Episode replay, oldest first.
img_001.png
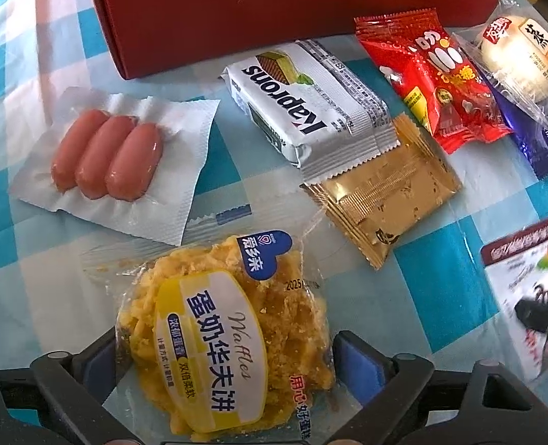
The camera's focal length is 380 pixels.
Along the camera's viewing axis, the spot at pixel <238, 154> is 17 centimetres out.
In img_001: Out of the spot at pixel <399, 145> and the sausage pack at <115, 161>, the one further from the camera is the spot at pixel <399, 145>.
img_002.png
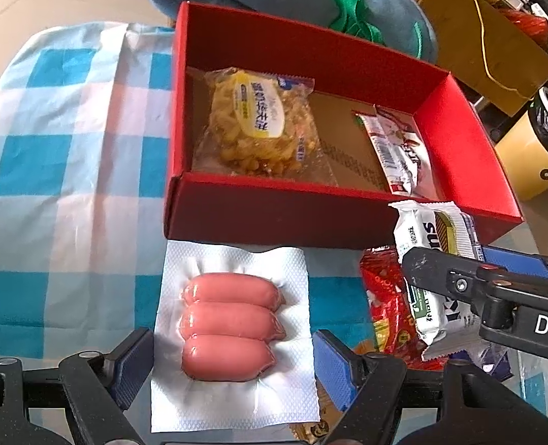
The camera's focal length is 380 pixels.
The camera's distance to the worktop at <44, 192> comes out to 22 centimetres.
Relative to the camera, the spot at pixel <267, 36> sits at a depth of 30 centimetres.
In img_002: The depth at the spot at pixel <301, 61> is 32 centimetres.
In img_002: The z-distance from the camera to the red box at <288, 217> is 22 centimetres.
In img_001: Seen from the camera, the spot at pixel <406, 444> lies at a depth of 6 centimetres.
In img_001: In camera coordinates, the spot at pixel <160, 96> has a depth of 18 centimetres.
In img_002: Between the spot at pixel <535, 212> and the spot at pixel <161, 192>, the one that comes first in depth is the spot at pixel <161, 192>.
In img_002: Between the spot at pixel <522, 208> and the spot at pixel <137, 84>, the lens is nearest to the spot at pixel <137, 84>.
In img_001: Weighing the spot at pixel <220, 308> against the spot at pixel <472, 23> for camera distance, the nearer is the spot at pixel <220, 308>.
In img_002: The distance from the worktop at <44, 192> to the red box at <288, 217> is 16 centimetres.
